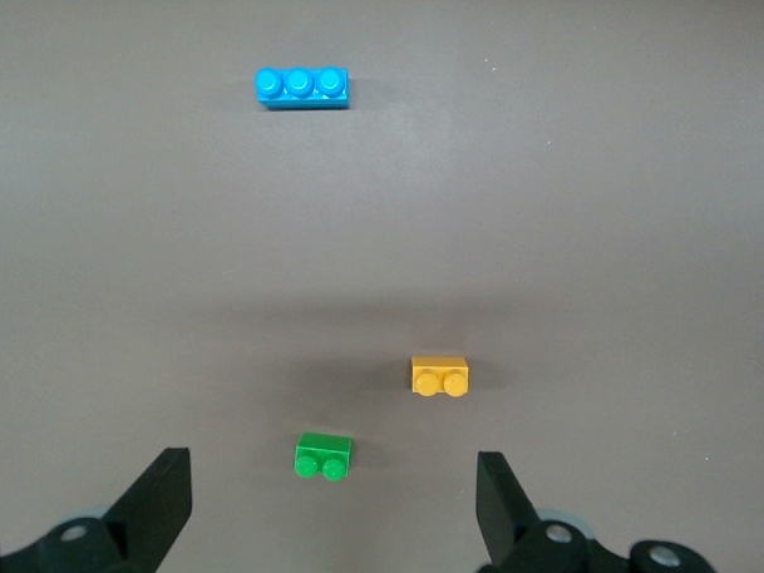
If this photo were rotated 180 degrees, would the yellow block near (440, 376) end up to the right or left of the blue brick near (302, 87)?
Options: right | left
left
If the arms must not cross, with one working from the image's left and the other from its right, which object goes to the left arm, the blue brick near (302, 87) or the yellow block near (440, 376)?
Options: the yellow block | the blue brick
the blue brick
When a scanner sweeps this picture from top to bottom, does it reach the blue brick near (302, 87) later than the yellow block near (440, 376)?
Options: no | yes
no
